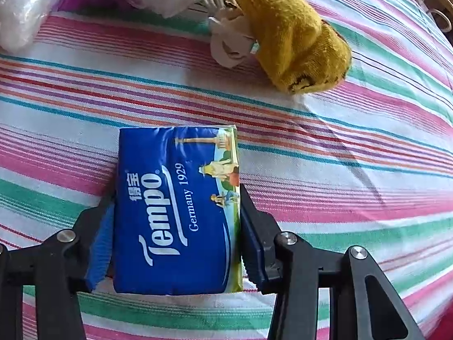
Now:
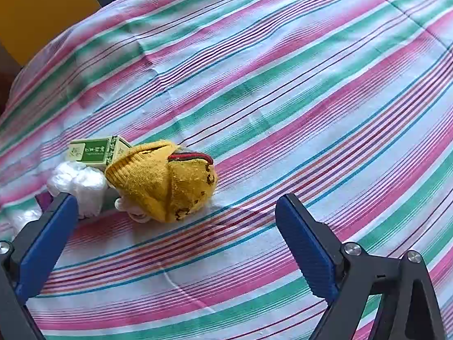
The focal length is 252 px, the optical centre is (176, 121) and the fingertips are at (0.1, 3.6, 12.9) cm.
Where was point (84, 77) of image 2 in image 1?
out of view
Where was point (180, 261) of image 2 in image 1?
[244, 141]
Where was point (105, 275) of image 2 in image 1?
[114, 104]
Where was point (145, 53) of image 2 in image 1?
out of view
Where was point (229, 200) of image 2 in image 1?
[317, 110]
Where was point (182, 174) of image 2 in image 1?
[336, 44]
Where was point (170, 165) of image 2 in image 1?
[326, 26]
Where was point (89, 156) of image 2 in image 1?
out of view
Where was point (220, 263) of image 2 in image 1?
[288, 170]
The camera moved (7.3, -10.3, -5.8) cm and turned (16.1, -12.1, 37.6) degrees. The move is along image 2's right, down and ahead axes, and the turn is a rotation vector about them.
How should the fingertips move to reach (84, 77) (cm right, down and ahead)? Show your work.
Same point in image 1: out of view, so can't triangulate
Depth ≈ 33.9 cm
Right of the camera ≈ -13.2 cm
Down from the camera ≈ -6.4 cm
From the fingertips = (right, down, depth) − fingertips = (-13.2, -6.4, 33.9) − (0.1, 3.6, 12.9) = (-13.3, -10.0, 21.0) cm
Is that point where the fingertips would close? no
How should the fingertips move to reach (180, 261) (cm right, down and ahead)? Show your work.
Same point in image 1: (244, 141)
Lens distortion: large, but it has little effect on this depth
With the camera's turn undone = (244, 141) rotated by (-16.1, 12.1, -37.6) degrees = (328, 144)
Parallax in x = 328 − 180 = 148 px
Pixels from centre = 328 − 176 = 152 px
Depth = (focal length × move right − pixels from centre × move ahead) / parallax = (252 × 7.3 − 152 × (-5.8)) / 148 = (1839.6 − (-881.6)) / 148 = 2721.2 / 148 = 18.4 cm
Right of the camera ≈ 0.4 cm
Down from the camera ≈ 11.5 cm
From the fingertips = (right, down, depth) − fingertips = (0.4, 11.5, 18.4) − (0.1, 3.6, 12.9) = (0.3, 7.9, 5.5) cm
Is that point where the fingertips would close? no
